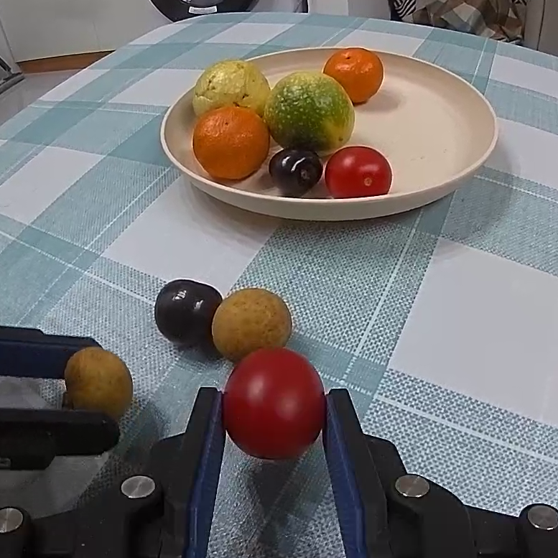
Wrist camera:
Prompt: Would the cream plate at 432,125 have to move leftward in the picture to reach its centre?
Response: yes

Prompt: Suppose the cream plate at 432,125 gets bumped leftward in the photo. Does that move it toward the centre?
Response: yes

